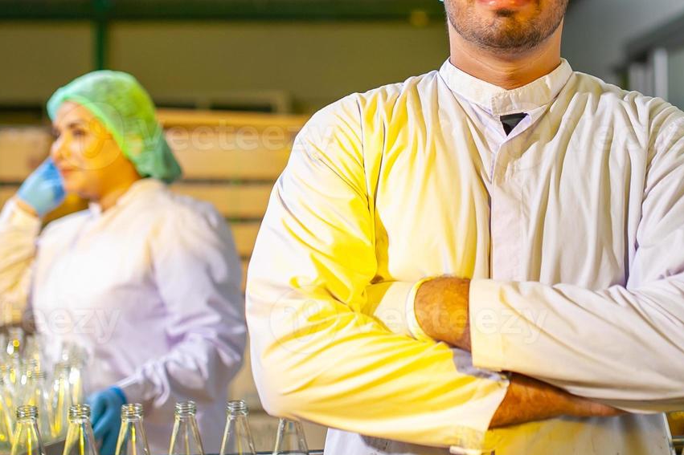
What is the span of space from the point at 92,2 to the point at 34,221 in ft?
14.4

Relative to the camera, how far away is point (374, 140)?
133 centimetres

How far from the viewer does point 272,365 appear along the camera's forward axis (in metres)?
1.19

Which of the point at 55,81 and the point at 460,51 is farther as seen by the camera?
the point at 55,81

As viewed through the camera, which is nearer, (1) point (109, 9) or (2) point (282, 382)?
(2) point (282, 382)

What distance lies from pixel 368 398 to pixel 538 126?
0.47 metres

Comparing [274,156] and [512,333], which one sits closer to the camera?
[512,333]

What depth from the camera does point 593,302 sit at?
1138mm

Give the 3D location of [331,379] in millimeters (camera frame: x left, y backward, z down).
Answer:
(12, -1158, 183)

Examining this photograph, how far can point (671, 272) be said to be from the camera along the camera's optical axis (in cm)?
119

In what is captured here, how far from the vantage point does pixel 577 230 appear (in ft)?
4.11

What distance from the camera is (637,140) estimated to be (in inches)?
51.0

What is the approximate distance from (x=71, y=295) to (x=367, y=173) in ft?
5.19

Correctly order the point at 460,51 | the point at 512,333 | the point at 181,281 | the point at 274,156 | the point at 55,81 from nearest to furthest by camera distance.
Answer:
the point at 512,333
the point at 460,51
the point at 181,281
the point at 274,156
the point at 55,81

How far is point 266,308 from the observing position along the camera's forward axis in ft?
4.02

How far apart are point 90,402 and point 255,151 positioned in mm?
3267

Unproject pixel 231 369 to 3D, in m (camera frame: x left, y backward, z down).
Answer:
(0.29, -2.56, 0.38)

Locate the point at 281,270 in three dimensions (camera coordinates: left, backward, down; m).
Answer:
(0.08, -1.24, 0.05)

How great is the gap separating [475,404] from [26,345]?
1.67 m

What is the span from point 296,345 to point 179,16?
622 centimetres

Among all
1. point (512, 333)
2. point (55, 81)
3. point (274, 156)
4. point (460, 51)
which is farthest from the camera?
point (55, 81)

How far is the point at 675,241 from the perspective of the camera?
119 cm

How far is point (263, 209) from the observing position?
524cm
